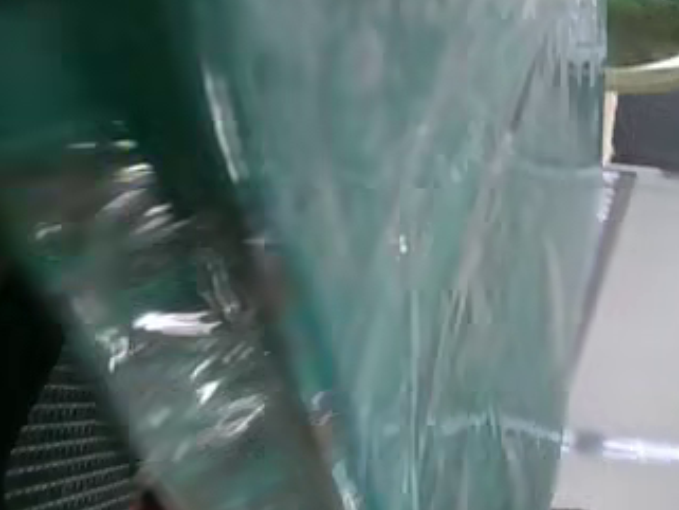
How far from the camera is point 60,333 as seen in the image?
72mm

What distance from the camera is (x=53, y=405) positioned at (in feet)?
0.226

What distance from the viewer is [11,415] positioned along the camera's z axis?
6.5 cm

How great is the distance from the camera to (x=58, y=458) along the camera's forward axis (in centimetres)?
7.0
